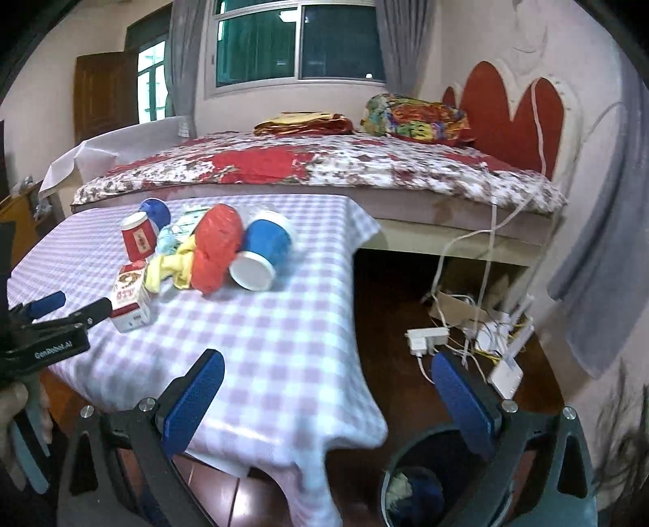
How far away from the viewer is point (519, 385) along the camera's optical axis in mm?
588

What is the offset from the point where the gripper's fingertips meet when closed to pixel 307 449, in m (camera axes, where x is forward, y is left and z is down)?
(0.021, 0.016, 0.087)

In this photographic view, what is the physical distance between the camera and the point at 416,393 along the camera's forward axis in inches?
24.30

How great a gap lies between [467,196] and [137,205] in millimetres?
957

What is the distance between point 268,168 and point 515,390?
38.52 inches

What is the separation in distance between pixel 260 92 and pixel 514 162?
2.000 metres

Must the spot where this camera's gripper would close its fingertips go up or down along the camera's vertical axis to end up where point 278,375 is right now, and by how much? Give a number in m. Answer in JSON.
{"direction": "down", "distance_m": 0.046}

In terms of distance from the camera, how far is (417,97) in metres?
1.580

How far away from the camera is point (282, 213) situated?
0.472m

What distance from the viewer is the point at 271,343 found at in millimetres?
228

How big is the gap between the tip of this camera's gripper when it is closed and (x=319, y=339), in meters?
0.104

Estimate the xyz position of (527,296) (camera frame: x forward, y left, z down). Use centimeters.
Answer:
(71.0, -74.9, 6.4)

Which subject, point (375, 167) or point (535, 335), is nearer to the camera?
point (375, 167)

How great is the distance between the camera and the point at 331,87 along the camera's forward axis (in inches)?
64.12

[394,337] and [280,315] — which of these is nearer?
[280,315]

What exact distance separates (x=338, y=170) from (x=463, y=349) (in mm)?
668

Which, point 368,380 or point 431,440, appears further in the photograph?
point 368,380

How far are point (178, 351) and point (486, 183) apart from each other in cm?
73.5

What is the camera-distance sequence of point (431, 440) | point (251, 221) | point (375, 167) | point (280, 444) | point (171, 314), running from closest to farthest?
point (280, 444)
point (171, 314)
point (251, 221)
point (431, 440)
point (375, 167)

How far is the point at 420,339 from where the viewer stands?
706 mm

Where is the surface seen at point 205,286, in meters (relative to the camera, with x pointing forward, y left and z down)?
(0.259, 0.140, 0.008)

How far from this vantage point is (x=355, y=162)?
1.834 ft

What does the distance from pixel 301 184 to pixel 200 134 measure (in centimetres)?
204.8

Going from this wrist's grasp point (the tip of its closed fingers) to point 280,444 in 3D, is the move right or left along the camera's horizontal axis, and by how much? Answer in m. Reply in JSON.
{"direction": "left", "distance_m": 0.035}

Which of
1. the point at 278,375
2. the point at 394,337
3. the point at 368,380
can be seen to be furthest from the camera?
the point at 394,337

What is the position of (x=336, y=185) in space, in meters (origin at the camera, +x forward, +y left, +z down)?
(0.571, -0.020, -0.226)

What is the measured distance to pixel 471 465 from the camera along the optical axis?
1.076ft
